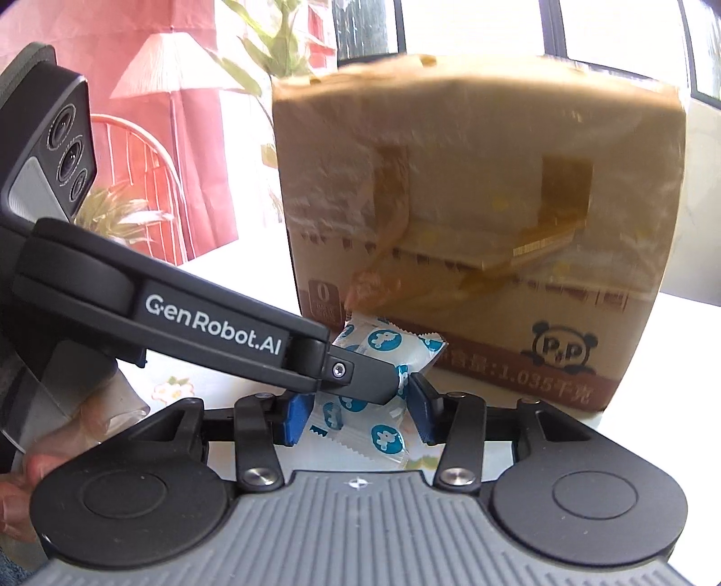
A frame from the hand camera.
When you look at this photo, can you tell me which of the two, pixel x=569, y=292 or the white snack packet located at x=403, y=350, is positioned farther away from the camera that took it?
Pixel x=569, y=292

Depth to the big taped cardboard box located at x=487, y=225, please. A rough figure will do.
19 cm

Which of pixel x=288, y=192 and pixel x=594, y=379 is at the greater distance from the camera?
Pixel x=288, y=192

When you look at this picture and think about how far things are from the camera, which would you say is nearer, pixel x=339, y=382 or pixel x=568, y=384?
Pixel x=339, y=382

